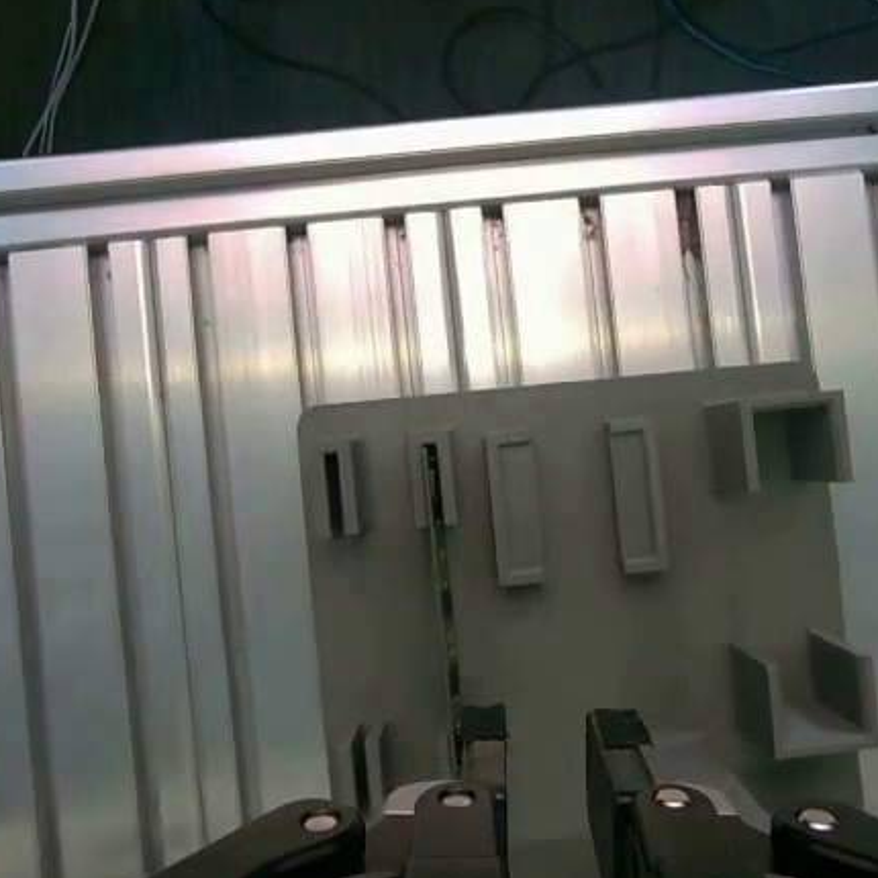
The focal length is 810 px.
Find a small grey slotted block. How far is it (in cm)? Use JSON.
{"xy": [830, 721], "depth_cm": 29.2}
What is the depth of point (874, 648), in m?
0.324
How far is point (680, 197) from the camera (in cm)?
33.4
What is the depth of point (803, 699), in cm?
31.3
